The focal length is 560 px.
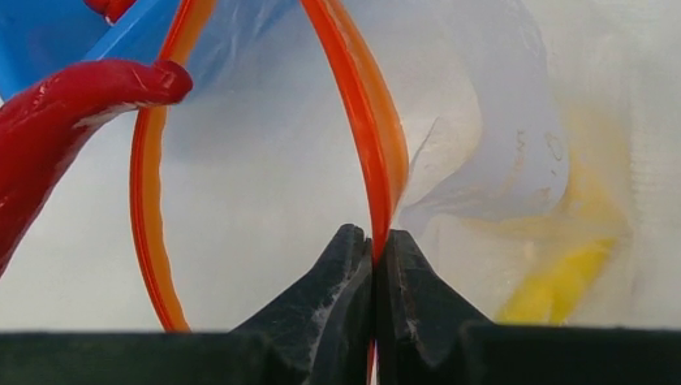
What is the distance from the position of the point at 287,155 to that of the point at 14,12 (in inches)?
8.20

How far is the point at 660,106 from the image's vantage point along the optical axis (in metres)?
0.313

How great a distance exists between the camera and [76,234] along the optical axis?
0.495m

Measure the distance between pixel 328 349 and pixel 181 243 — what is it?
39.2 centimetres

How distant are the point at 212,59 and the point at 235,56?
0.053 feet

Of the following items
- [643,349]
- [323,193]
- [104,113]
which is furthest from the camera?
[323,193]

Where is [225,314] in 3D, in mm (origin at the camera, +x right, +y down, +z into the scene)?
(-84, 90, 428)

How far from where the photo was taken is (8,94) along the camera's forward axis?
13.87 inches

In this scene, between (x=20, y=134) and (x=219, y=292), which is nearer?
(x=20, y=134)

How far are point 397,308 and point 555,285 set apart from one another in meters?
0.255

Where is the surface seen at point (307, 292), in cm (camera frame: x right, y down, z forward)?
(-0.5, 1.7, 10.0)

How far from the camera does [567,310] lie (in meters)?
0.315

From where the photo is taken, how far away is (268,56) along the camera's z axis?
0.422 metres

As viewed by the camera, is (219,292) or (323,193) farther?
(219,292)

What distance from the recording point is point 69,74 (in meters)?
0.149

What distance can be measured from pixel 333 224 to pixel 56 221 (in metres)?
0.265

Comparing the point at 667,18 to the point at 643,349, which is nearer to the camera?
the point at 643,349

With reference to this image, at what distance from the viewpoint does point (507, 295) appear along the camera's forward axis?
1.067ft

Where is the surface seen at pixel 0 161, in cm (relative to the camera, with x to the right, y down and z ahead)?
(-9.5, -0.9, 16.5)

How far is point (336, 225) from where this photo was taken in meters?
0.394

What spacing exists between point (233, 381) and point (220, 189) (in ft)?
1.337

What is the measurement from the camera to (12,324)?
20.47 inches

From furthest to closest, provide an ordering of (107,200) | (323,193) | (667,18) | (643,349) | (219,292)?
(107,200) > (219,292) > (323,193) > (667,18) > (643,349)
